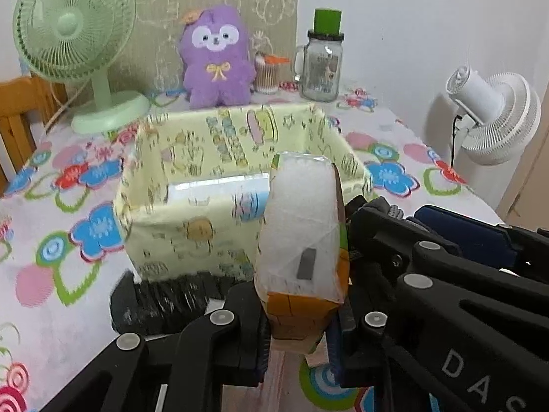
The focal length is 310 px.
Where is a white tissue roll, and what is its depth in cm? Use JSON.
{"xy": [301, 215], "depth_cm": 9.0}
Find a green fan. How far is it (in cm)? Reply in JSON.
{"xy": [74, 10], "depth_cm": 30.6}
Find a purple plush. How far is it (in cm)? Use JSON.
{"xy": [212, 48], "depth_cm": 52.1}
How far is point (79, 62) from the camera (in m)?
0.364
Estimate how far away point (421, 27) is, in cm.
70.8
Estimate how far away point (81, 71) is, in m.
0.383
